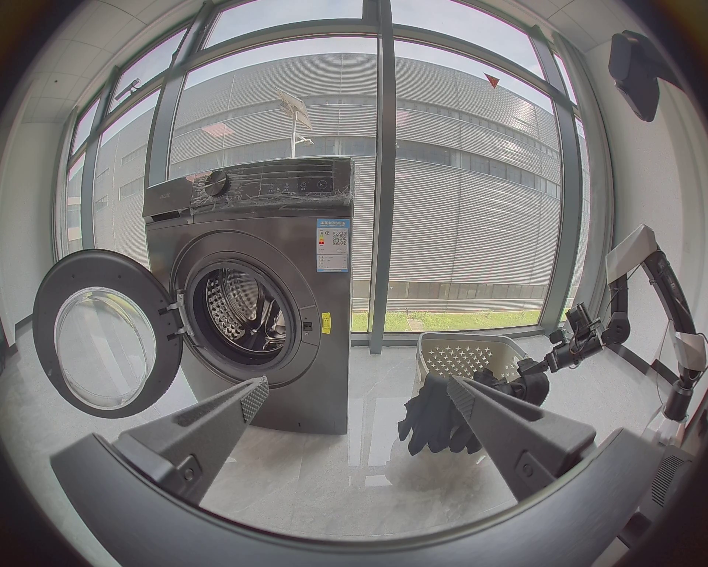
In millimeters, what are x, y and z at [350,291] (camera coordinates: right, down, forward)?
(-5, 18, 416)

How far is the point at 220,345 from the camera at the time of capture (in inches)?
19.70

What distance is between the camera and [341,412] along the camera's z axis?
532 mm

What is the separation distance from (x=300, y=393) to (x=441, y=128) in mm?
1366

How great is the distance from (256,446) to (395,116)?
4.864 feet

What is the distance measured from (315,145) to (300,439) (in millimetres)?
1319

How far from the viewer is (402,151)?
86.0 cm

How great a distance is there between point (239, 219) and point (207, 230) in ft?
0.311

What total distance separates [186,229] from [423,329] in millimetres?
1289

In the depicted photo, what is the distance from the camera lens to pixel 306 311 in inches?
17.13

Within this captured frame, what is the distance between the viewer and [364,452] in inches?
20.41

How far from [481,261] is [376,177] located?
81.3 cm

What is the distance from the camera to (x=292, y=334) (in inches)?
17.87

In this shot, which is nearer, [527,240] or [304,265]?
[304,265]

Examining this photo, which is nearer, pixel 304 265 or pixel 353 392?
pixel 304 265

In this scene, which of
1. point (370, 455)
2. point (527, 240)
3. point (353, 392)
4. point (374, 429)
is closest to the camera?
point (370, 455)

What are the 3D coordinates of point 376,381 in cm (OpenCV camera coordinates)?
(11.3, 47.8, 86.2)

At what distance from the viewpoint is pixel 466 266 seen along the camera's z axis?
1.073 m

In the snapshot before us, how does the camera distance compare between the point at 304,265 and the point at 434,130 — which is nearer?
the point at 304,265

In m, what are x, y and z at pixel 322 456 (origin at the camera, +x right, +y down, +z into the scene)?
(-0.102, 0.579, 0.501)

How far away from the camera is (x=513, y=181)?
35.60 inches

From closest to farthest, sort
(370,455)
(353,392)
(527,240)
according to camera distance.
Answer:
1. (370,455)
2. (353,392)
3. (527,240)

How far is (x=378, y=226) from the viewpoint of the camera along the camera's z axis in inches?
34.53
